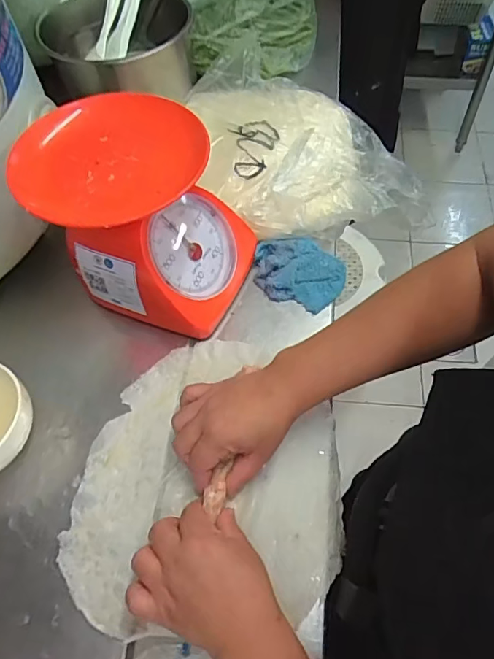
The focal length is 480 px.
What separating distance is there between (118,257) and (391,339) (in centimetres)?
26.2

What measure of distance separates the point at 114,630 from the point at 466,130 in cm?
202.7

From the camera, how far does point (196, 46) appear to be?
0.721 metres

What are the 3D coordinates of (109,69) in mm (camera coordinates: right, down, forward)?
(-164, -315, 607)

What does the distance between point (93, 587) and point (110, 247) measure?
0.936ft

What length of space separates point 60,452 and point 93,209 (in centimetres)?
22.1

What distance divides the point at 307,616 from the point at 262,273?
1.073ft

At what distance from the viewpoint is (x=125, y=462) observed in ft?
1.469

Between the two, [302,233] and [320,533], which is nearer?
[320,533]

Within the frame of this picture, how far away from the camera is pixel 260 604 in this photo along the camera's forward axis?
323 mm

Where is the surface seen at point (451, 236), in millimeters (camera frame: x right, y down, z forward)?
(714, -324, 1618)

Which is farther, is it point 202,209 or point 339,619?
point 202,209

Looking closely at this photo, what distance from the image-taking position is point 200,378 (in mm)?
484

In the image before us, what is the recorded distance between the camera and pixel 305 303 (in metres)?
0.520

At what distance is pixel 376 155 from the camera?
24.43 inches

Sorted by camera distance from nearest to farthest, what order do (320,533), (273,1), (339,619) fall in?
(339,619), (320,533), (273,1)

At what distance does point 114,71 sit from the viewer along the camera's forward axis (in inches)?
23.99

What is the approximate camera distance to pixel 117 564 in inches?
15.91

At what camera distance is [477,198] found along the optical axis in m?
1.695

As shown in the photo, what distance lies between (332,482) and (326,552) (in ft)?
0.191

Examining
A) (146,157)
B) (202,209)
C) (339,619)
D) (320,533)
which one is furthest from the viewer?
(202,209)

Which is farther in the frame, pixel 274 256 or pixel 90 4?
pixel 90 4

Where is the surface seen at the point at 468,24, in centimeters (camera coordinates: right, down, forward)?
(76.5, -105.1, 158.8)
